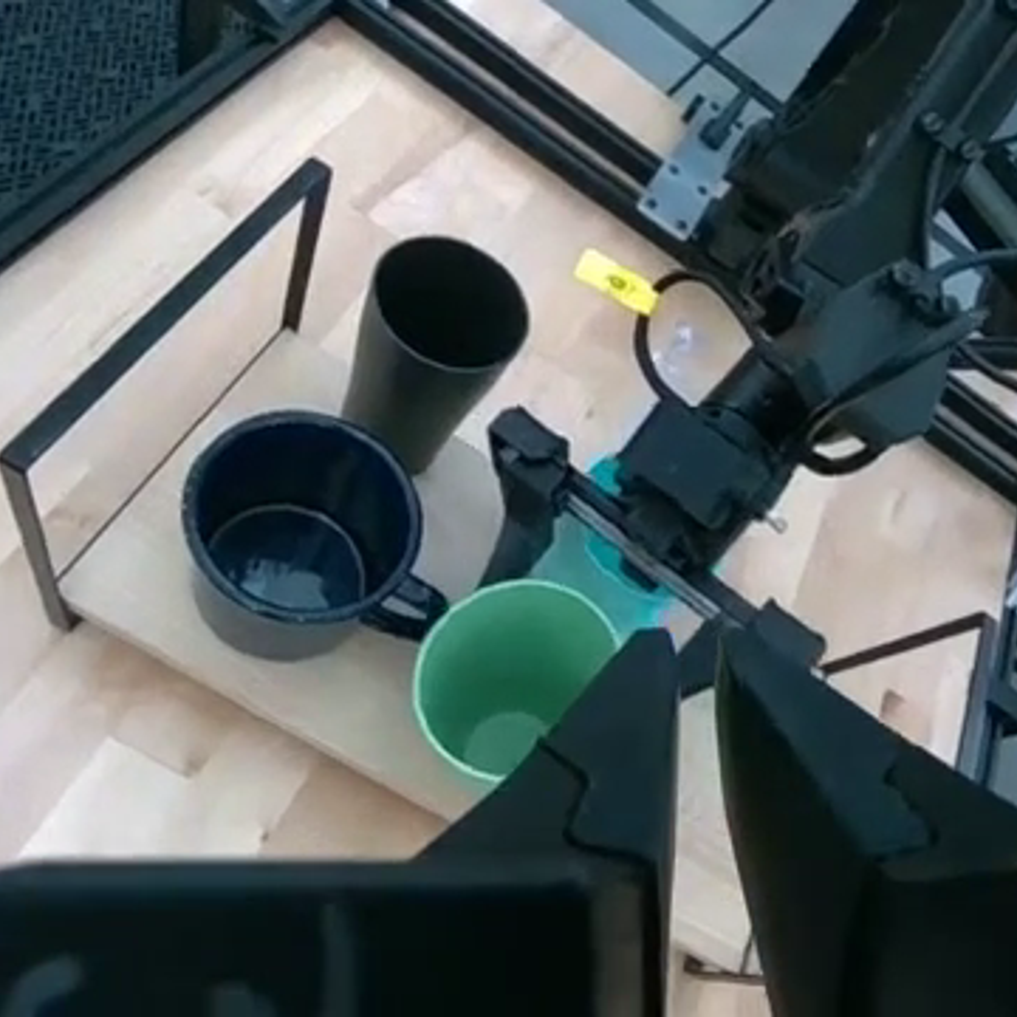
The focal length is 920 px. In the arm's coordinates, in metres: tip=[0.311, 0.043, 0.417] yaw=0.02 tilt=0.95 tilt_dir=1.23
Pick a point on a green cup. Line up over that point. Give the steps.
Green cup: pixel (515, 648)
Spot straight below the gripper: (249, 942)
Error right in the image ≈ 0.084 m
Error up in the image ≈ 0.124 m
Image right, in the arm's axes = (cos(yaw), sin(yaw)) = (cos(0.02), sin(0.02)) = (1.000, 0.020)
Image up, in the arm's axes = (-sin(yaw), cos(yaw)) = (-0.020, 1.000)
Move = error right × image right + error up × image up = 0.084 × (1.000, 0.020) + 0.124 × (-0.020, 1.000) = (0.082, 0.126) m
Target = tip + move = (0.311, 0.043) + (0.082, 0.126) = (0.393, 0.169) m
Distance to move = √(0.082² + 0.126²) = 0.150 m
Lined up before moving (within 0.02 m)? 0.150 ≥ 0.02, so no
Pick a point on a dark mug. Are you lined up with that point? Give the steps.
Dark mug: pixel (303, 524)
Spot straight below the gripper: (249, 942)
Error right in the image ≈ -0.016 m (measured in the arm's xy plane; from this camera angle, the point appears right of the landing spot)
Error up in the image ≈ 0.200 m
Image right, in the arm's axes = (cos(yaw), sin(yaw)) = (cos(0.02), sin(0.02)) = (1.000, 0.020)
Image up, in the arm's axes = (-sin(yaw), cos(yaw)) = (-0.020, 1.000)
Move = error right × image right + error up × image up = -0.016 × (1.000, 0.020) + 0.200 × (-0.020, 1.000) = (-0.020, 0.200) m
Target = tip + move = (0.311, 0.043) + (-0.020, 0.200) = (0.291, 0.243) m
Distance to move = √((-0.020)² + 0.200²) = 0.201 m
Lined up (within 0.02 m)? 0.201 ≥ 0.02, so no
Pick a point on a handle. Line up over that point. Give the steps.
Handle: pixel (416, 591)
Spot straight below the gripper: (249, 942)
Error right in the image ≈ 0.034 m
Error up in the image ≈ 0.145 m
Image right, in the arm's axes = (cos(yaw), sin(yaw)) = (cos(0.02), sin(0.02)) = (1.000, 0.020)
Image up, in the arm's axes = (-sin(yaw), cos(yaw)) = (-0.020, 1.000)
Move = error right × image right + error up × image up = 0.034 × (1.000, 0.020) + 0.145 × (-0.020, 1.000) = (0.031, 0.146) m
Target = tip + move = (0.311, 0.043) + (0.031, 0.146) = (0.342, 0.189) m
Distance to move = √(0.031² + 0.146²) = 0.149 m
Lined up before moving (within 0.02 m)? 0.149 ≥ 0.02, so no
